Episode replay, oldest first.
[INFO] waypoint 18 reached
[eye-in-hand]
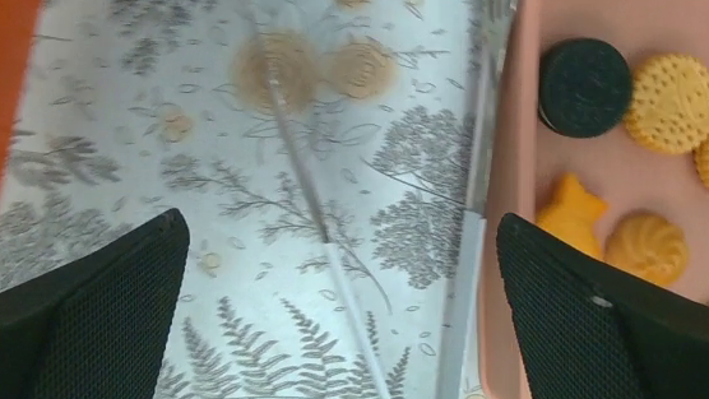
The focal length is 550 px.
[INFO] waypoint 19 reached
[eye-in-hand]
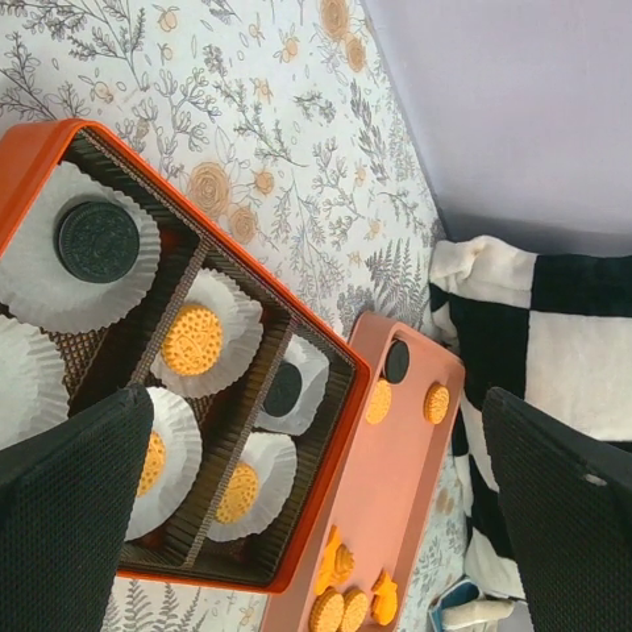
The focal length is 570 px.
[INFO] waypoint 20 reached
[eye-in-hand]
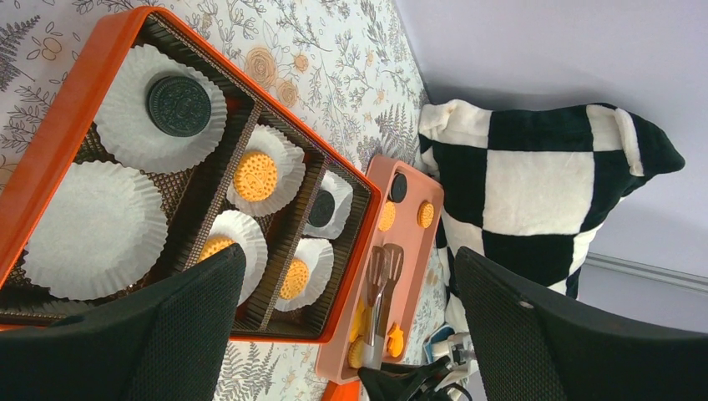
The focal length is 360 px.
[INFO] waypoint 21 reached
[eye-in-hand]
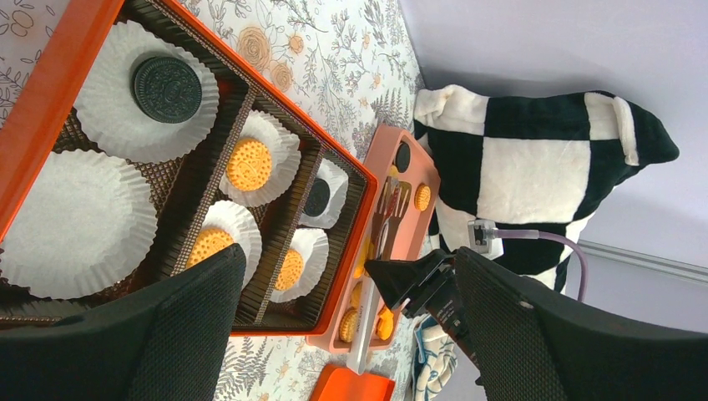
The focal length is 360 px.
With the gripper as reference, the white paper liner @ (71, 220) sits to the left.
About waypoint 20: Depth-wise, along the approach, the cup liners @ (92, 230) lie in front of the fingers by 2.5 inches.
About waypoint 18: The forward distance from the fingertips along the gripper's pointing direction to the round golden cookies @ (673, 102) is 4.1 inches.
